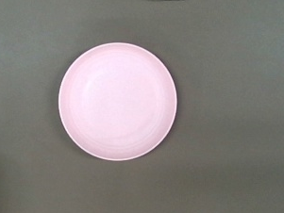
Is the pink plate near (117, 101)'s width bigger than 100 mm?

yep

